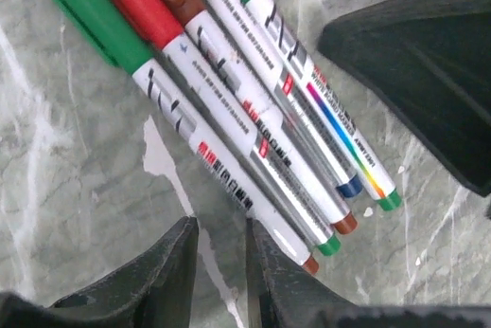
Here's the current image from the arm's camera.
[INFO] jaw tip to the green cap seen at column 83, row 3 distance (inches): 3
